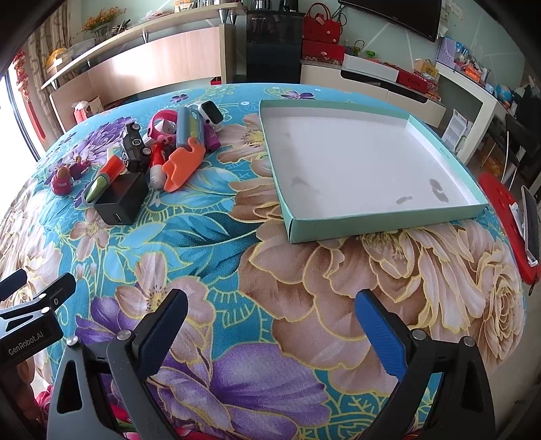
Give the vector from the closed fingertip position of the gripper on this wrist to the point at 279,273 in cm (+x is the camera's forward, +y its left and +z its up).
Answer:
(2.0, -0.6, 0.7)

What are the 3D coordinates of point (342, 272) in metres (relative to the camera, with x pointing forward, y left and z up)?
(0.150, -0.056, -0.030)

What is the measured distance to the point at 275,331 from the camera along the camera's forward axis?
0.410 feet

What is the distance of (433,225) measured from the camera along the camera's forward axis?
17.6 cm

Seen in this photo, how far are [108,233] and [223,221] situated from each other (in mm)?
127

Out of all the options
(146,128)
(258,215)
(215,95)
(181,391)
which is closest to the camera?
(181,391)

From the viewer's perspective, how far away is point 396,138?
27.6cm

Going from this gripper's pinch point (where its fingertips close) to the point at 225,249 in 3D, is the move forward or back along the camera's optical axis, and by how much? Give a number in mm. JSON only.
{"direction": "forward", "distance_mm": 30}

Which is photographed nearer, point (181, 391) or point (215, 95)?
point (181, 391)

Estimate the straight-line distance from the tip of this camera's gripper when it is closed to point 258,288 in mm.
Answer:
16

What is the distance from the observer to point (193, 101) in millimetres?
330

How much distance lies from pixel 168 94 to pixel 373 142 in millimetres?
454

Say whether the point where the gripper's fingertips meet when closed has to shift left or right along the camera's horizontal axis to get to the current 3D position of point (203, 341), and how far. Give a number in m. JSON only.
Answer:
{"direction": "left", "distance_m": 0.045}

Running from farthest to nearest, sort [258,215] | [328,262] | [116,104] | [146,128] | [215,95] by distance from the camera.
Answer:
[116,104]
[215,95]
[146,128]
[258,215]
[328,262]

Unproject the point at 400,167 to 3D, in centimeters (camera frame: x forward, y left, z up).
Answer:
(22.9, -17.6, 8.8)

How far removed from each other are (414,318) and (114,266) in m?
0.253

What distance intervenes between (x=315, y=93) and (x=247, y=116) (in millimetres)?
181

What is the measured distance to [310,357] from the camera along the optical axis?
0.115m

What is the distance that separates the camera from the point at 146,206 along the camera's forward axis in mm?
186

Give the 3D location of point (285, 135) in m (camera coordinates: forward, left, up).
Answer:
(0.256, -0.021, 0.130)

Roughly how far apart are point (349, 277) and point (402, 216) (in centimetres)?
7.2

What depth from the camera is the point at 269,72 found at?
3.261ft

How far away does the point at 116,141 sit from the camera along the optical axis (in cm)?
27.2

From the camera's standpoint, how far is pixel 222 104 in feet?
1.045

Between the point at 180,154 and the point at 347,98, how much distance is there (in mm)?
372

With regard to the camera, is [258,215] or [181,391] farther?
[258,215]

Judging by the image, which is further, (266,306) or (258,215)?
(258,215)
